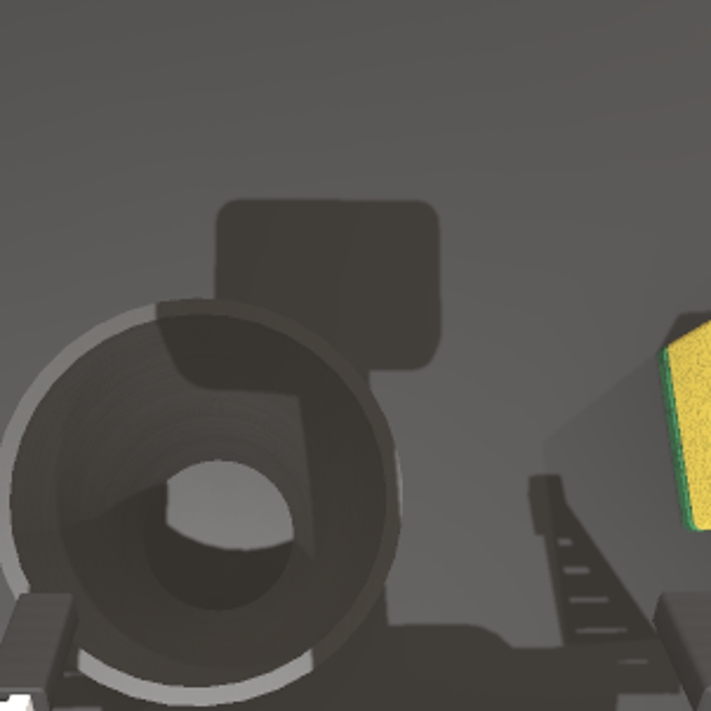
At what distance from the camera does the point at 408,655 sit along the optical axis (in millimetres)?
260

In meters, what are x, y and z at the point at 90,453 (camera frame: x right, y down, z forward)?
(-0.057, 0.021, 0.191)

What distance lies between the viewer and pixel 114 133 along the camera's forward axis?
29.1 centimetres

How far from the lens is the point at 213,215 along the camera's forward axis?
28.8 centimetres

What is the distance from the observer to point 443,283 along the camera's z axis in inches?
11.47

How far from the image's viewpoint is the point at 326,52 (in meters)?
0.308

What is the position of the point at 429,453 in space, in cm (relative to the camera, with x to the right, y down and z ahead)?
(2.3, 3.0, 27.7)

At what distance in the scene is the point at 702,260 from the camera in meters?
0.304

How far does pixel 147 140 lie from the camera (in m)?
0.292

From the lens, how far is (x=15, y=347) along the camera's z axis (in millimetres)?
269

